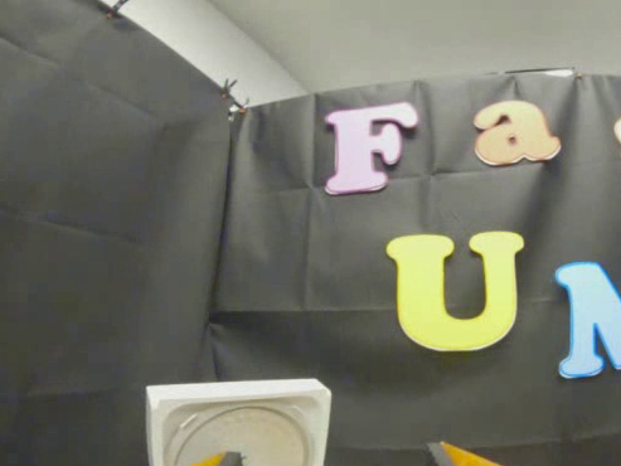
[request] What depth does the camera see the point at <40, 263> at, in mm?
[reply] 704 mm
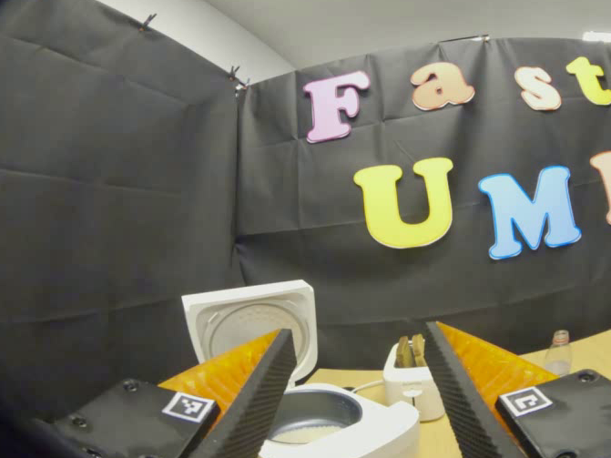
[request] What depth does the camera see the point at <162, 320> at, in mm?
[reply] 821 mm
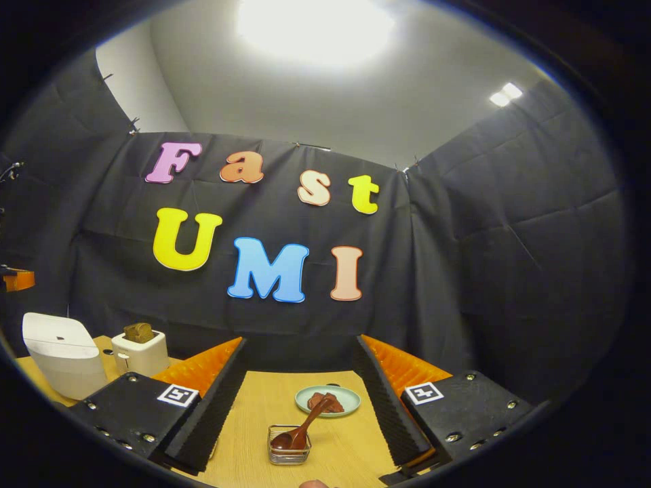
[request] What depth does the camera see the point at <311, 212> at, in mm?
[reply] 1135 mm
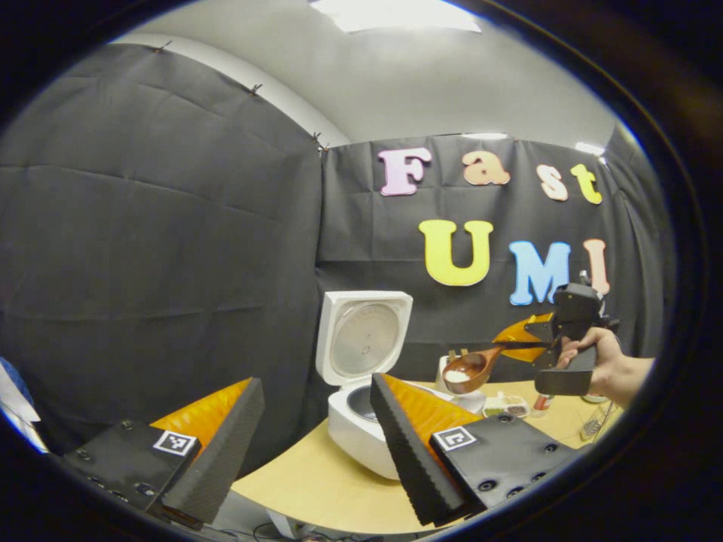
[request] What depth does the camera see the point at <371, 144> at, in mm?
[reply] 1345 mm
